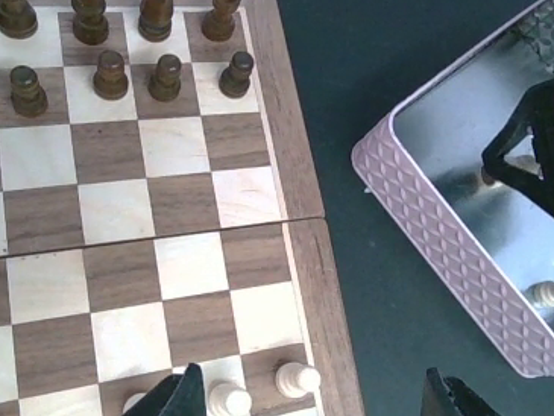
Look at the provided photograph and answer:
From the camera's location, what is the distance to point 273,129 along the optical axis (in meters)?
0.307

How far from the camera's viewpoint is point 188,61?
305 mm

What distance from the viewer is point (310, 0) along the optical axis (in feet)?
1.200

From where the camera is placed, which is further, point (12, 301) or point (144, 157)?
point (144, 157)

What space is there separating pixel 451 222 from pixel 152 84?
0.535 ft

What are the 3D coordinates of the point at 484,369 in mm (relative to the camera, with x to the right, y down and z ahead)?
(117, 91, 329)

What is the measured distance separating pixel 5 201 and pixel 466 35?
300mm

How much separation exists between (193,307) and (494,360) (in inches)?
6.97

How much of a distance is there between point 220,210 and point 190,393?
203 mm

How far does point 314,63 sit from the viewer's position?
0.354 meters

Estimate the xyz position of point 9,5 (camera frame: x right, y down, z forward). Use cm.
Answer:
(-11.6, -8.8, 26.4)

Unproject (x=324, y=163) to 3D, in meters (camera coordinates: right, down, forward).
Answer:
(0.027, -0.025, 0.338)

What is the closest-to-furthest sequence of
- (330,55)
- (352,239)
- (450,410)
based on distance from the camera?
(450,410) → (352,239) → (330,55)

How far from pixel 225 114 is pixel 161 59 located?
0.044 meters

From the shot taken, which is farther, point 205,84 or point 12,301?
point 205,84

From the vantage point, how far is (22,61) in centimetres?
28.2

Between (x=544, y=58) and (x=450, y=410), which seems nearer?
(x=450, y=410)

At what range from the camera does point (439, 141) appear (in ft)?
1.180

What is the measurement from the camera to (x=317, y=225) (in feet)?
0.978

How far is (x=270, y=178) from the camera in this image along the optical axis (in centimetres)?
29.8

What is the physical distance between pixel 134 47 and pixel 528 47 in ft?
0.883

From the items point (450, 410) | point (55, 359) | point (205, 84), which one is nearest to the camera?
point (450, 410)

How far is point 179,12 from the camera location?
311 millimetres
